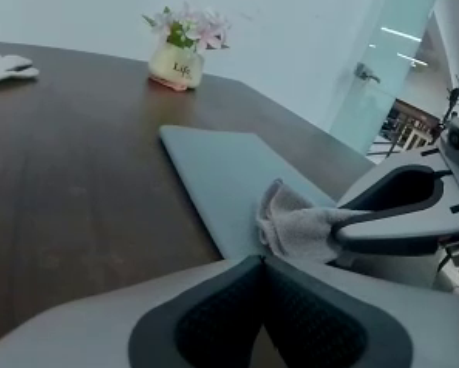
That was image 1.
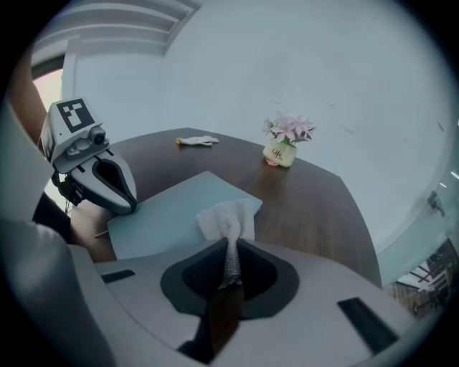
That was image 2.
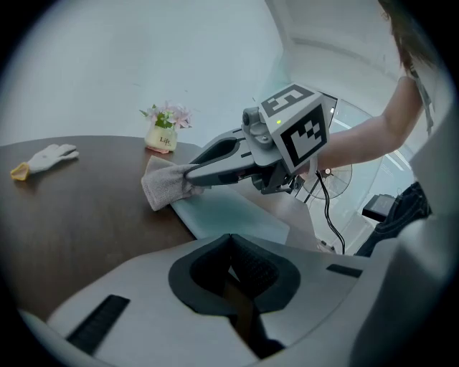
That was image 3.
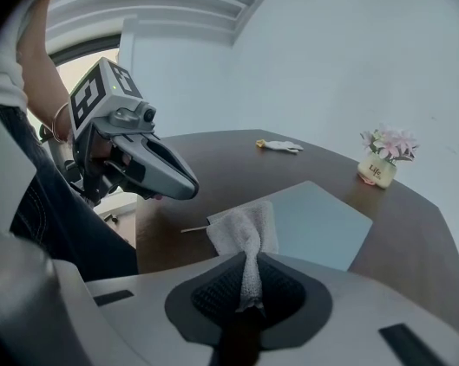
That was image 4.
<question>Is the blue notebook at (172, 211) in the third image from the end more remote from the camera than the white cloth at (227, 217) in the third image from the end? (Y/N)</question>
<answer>Y</answer>
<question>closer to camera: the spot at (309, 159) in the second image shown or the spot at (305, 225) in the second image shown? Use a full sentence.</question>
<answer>Looking at the spot at (309, 159) in the second image shown and the spot at (305, 225) in the second image shown, what sits nearer the lens is the spot at (305, 225) in the second image shown.</answer>
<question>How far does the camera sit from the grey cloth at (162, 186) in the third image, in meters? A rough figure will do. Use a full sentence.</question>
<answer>Measured from the camera, the grey cloth at (162, 186) in the third image is 0.13 metres away.</answer>
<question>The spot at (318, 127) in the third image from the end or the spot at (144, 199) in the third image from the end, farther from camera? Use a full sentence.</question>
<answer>Of the spot at (318, 127) in the third image from the end and the spot at (144, 199) in the third image from the end, the more remote from the camera is the spot at (318, 127) in the third image from the end.</answer>
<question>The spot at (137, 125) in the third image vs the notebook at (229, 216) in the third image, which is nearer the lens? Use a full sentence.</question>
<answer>Out of the spot at (137, 125) in the third image and the notebook at (229, 216) in the third image, closest to the camera is the notebook at (229, 216) in the third image.</answer>
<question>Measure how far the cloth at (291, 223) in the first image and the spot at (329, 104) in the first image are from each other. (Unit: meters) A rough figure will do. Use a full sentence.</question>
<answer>The distance separating the cloth at (291, 223) in the first image and the spot at (329, 104) in the first image is roughly 1.29 metres.</answer>
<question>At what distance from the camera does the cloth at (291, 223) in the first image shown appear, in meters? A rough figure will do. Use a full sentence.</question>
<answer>The cloth at (291, 223) in the first image shown has a depth from the camera of 0.17 metres.</answer>
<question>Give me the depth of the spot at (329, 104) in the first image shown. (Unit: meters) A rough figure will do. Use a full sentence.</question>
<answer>In camera coordinates, the spot at (329, 104) in the first image shown has a depth of 1.23 metres.</answer>
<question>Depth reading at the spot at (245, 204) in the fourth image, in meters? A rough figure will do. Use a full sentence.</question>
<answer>In camera coordinates, the spot at (245, 204) in the fourth image has a depth of 0.22 metres.</answer>
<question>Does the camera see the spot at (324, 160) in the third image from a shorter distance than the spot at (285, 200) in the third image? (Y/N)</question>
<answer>Y</answer>
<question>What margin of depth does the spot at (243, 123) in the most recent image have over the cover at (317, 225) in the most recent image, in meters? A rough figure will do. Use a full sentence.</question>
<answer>With the cover at (317, 225) in the most recent image set to zero depth, the spot at (243, 123) in the most recent image sits at 1.05 metres.</answer>
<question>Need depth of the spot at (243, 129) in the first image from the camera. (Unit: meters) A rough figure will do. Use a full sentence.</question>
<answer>From where the picture was taken, the spot at (243, 129) in the first image is about 0.41 metres away.</answer>
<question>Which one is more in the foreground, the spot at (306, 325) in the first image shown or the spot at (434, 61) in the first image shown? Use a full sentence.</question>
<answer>Depth-wise, of the spot at (306, 325) in the first image shown and the spot at (434, 61) in the first image shown, the nearer is the spot at (306, 325) in the first image shown.</answer>
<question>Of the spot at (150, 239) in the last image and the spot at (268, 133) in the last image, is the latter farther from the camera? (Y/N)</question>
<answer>Y</answer>
